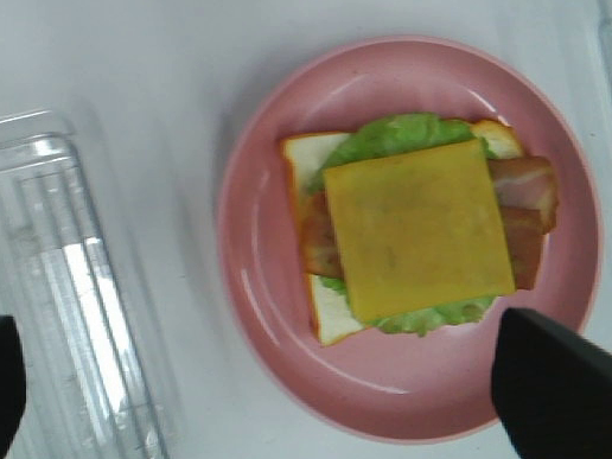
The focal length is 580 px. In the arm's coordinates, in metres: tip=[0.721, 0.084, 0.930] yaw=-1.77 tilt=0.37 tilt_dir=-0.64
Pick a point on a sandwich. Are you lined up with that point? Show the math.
Sandwich: pixel (425, 212)
Going straight down, the gripper lands at: (190, 245)
Error right in the picture: about 0.114 m
Error up in the picture: about 0.022 m
Picture right, in the arm's axes = (cos(yaw), sin(yaw)) = (cos(-1.77), sin(-1.77)) = (-0.198, -0.980)
Picture up, in the arm's axes = (-sin(yaw), cos(yaw)) = (0.980, -0.198)
Move = error right * picture right + error up * picture up = 0.114 * (-0.198, -0.980) + 0.022 * (0.980, -0.198) = (-0.001, -0.116) m
Goal = tip + move = (0.721, 0.084) + (-0.001, -0.116) = (0.720, -0.032) m
Distance to move = sqrt((-0.001)^2 + (-0.116)^2) = 0.116 m
Lined up (within 0.02 m)? 0.116 >= 0.02, so no
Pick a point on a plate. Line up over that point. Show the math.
Plate: pixel (401, 388)
Going straight down, the gripper lands at: (190, 245)
Error right in the picture: about 0.118 m
Error up in the picture: about -0.077 m
Picture right, in the arm's axes = (cos(yaw), sin(yaw)) = (cos(-1.77), sin(-1.77)) = (-0.198, -0.980)
Picture up, in the arm's axes = (-sin(yaw), cos(yaw)) = (0.980, -0.198)
Move = error right * picture right + error up * picture up = 0.118 * (-0.198, -0.980) + (-0.077) * (0.980, -0.198) = (-0.099, -0.100) m
Goal = tip + move = (0.721, 0.084) + (-0.099, -0.100) = (0.622, -0.016) m
Distance to move = sqrt((-0.099)^2 + (-0.100)^2) = 0.141 m
Lined up before moving (within 0.02 m)? 0.141 >= 0.02, so no
